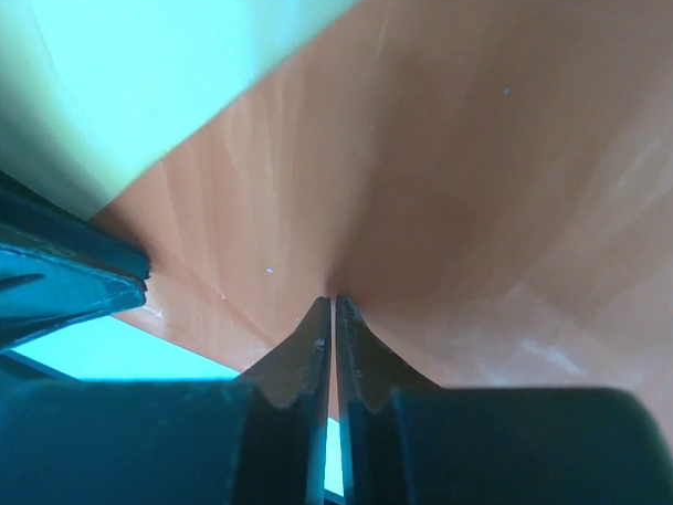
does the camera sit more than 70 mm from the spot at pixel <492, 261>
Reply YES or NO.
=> YES
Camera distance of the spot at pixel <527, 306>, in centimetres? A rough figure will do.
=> 14 cm
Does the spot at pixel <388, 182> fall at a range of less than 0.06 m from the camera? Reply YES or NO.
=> NO
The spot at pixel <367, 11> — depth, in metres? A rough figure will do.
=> 0.10 m
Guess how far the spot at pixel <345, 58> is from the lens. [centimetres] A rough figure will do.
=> 11 cm
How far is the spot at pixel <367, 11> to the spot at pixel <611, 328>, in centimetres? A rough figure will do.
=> 12 cm
